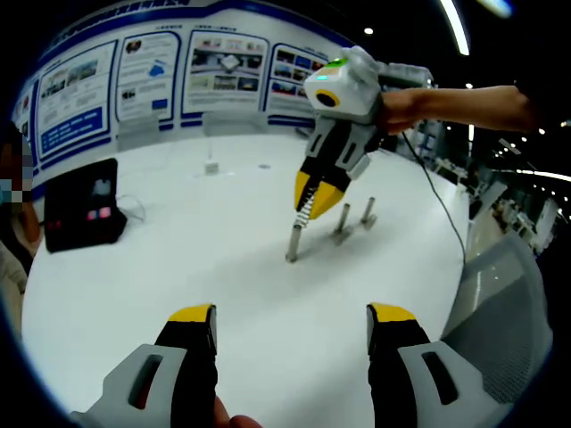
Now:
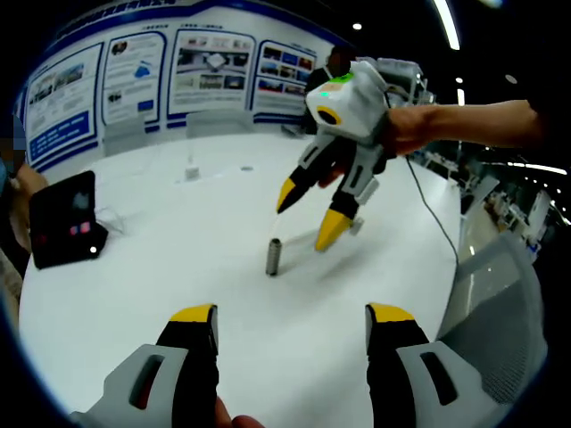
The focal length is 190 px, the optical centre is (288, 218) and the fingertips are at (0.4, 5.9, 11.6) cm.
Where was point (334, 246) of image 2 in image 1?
[348, 240]
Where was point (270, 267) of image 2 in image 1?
[290, 252]
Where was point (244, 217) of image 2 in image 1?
[262, 210]
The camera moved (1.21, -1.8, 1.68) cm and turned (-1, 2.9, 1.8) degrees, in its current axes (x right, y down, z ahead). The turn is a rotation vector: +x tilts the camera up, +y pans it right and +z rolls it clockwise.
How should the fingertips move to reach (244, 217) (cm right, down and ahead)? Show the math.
In image 1: (262, 210)
Lens distortion: small
Without the rotation = (262, 210) rotated by (1, -2.9, -1.8) degrees = (252, 208)
Shift in y = 208 − 217 = -9 px, too small to triangulate
Estimated depth ≈ 34.2 cm
Right of the camera = (x − centre x) × depth / focal length = (244 − 288) × 34.2 / 190 = -7.9 cm
Down from the camera = (y − centre y) × depth / focal length = (217 − 218) × 34.2 / 190 = -0.2 cm
From the fingertips = (right, down, depth) − fingertips = (-7.9, -0.2, 34.2) − (0.4, 5.9, 11.6) = (-8.3, -6.1, 22.6) cm
Between the fingers? no
